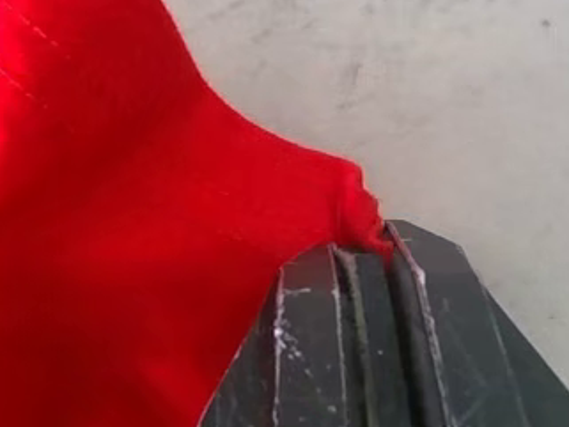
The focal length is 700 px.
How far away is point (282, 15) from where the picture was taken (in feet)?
0.429

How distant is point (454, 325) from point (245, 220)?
36 mm

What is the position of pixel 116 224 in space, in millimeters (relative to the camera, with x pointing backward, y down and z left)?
(-89, 1, 21)

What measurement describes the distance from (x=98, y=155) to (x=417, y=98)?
0.055m

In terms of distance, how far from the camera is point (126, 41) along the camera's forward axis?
0.280ft

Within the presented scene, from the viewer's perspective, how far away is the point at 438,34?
0.393ft

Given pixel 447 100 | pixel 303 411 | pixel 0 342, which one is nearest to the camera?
pixel 303 411

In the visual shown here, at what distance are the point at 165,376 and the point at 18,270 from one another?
0.022 m

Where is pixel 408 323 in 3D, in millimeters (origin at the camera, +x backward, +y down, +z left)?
(-68, 11, -12)

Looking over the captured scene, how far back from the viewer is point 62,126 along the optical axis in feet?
0.270

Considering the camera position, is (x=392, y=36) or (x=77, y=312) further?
(x=392, y=36)

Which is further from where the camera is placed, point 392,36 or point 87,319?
point 392,36

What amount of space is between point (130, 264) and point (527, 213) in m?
0.058

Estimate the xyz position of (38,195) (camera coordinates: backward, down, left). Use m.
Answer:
(-0.083, -0.002, 0.029)

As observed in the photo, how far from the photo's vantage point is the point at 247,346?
0.071m

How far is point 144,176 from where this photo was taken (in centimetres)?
9.0

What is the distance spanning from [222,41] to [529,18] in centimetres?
5.5

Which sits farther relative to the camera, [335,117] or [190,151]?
[335,117]

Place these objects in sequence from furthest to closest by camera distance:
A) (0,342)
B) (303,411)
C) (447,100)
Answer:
(447,100) → (0,342) → (303,411)

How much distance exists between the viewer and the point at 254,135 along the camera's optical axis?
9.8cm

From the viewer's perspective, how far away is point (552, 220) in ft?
0.332

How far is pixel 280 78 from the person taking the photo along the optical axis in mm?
125
